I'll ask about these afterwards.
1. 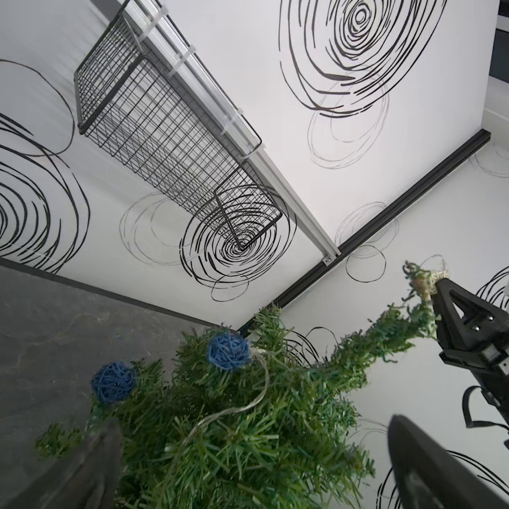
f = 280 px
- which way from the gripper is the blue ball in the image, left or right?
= left
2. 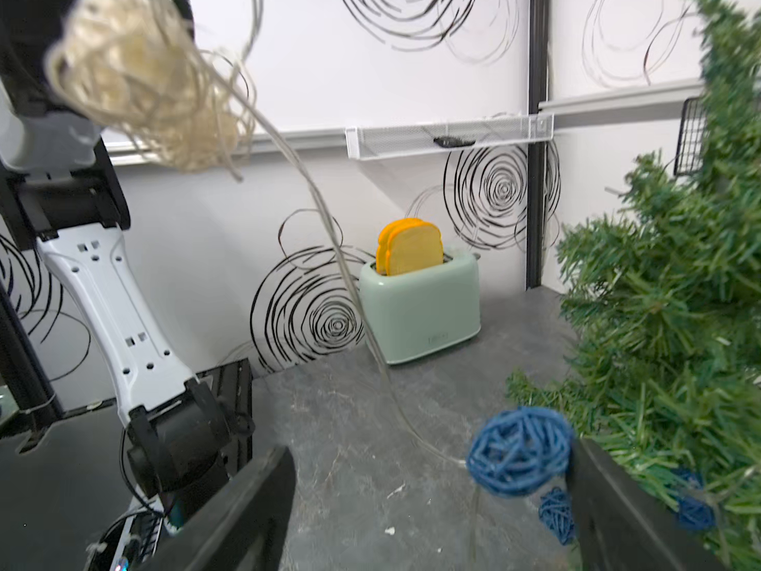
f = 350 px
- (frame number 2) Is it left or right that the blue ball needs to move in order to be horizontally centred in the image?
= left
